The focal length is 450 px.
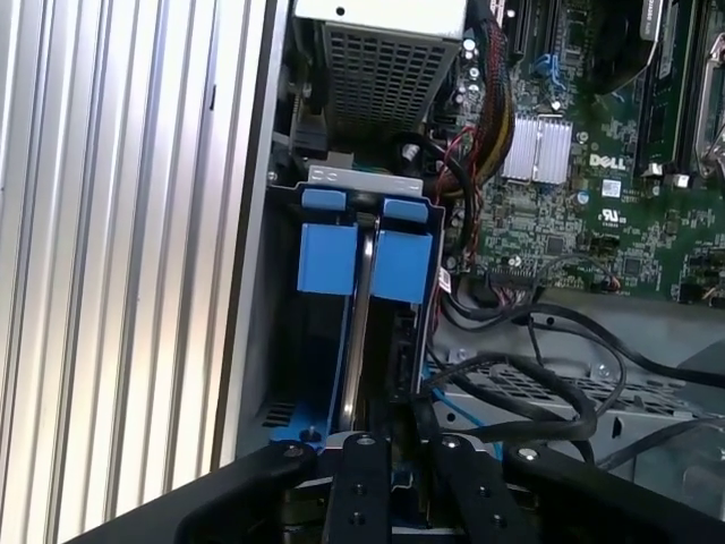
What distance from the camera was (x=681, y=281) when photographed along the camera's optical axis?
321mm

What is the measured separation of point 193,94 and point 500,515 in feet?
1.091

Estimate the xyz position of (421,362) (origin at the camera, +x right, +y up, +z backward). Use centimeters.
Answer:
(2.4, -3.4, -18.2)

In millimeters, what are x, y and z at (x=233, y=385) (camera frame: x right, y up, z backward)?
(-45, -38, -157)

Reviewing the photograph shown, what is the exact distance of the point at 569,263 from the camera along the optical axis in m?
0.315

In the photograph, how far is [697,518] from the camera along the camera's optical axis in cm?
7.5

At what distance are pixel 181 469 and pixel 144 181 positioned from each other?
0.678ft

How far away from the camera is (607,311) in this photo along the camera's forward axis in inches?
12.90

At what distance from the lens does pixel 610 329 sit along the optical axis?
328 millimetres

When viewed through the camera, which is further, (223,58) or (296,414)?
(223,58)

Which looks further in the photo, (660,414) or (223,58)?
(223,58)

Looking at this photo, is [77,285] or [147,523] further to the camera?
[77,285]

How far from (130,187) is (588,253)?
1.074 ft

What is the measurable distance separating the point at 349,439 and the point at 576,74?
31.3 cm

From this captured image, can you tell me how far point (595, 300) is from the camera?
32.7cm

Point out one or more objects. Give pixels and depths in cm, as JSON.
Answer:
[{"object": "disk", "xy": [360, 329], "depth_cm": 17.8}]

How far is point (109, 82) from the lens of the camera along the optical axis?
0.315 metres

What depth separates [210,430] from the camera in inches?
12.57
